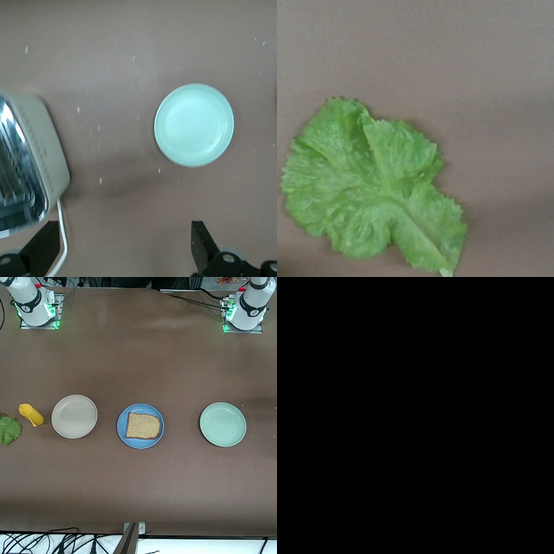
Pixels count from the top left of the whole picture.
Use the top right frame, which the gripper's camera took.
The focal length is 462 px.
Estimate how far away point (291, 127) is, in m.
0.35
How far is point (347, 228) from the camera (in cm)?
35.4
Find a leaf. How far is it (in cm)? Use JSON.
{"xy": [369, 198], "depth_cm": 35.3}
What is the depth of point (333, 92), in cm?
34.1
